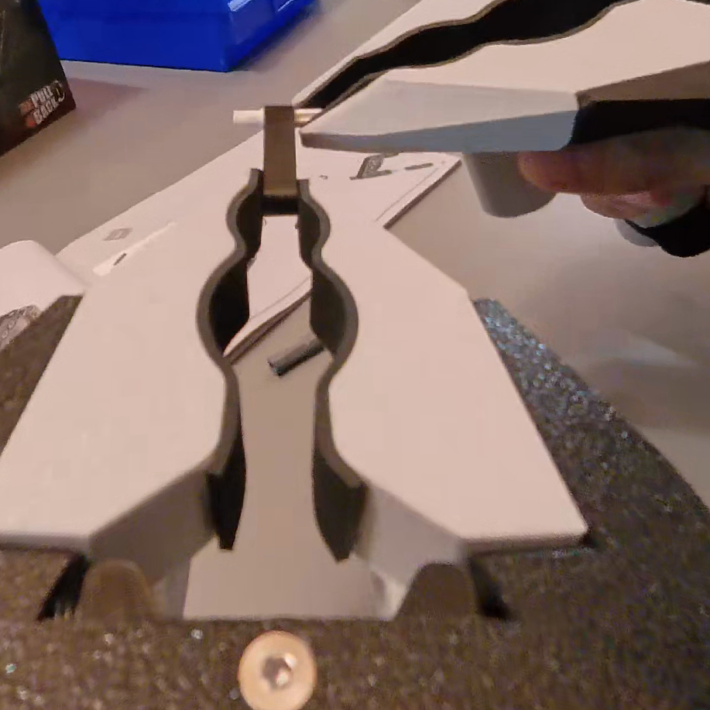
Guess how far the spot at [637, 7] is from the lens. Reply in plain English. Looking through the camera, the spot at [637, 7] is about 14.2 cm away.
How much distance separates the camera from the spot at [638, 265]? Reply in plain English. The distance between the lens and the spot at [638, 265] is 28.5 cm.
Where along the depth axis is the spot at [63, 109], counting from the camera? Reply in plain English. The spot at [63, 109] lies at roughly 42.0 cm from the camera.
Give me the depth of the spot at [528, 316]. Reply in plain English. The spot at [528, 316] has a depth from the camera of 26.8 cm.
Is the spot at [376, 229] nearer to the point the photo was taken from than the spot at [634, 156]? Yes
